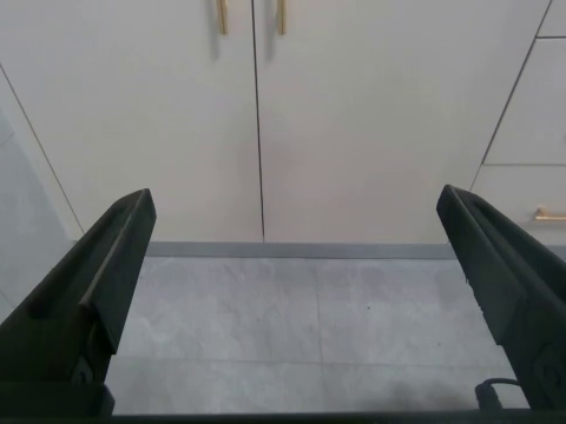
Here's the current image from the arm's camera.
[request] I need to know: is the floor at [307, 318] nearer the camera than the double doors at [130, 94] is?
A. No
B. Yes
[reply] A.
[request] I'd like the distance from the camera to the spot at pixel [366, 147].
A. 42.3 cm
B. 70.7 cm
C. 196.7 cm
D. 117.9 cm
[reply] B.
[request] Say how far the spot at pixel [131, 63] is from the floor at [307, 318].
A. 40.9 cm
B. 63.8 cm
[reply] B.
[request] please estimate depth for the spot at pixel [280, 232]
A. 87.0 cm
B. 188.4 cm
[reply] A.
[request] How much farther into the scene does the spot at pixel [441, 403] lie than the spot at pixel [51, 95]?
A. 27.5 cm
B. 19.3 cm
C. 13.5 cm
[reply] C.
